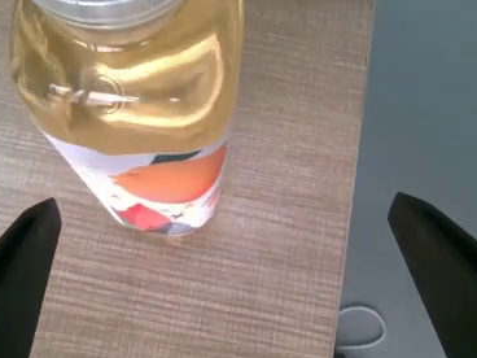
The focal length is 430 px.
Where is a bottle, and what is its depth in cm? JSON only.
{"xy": [126, 64], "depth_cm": 9.1}
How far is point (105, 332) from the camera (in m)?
0.23
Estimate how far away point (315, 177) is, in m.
0.25
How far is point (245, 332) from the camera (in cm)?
22.7
